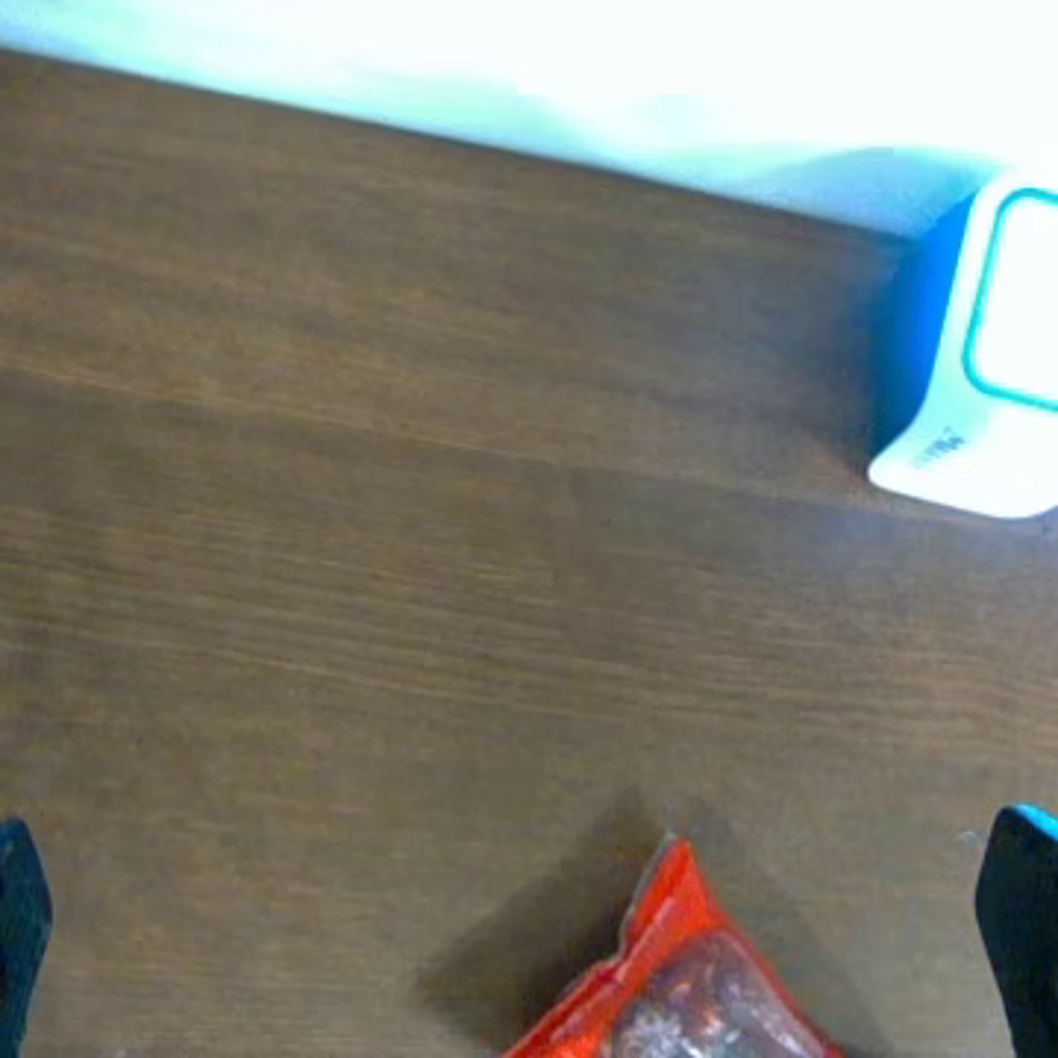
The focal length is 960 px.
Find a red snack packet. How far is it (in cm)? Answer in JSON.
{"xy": [677, 1000], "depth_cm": 32.8}
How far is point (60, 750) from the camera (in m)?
0.343
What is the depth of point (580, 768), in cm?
37.6
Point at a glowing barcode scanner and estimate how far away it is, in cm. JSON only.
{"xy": [1003, 351], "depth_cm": 38.3}
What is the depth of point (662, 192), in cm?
45.5
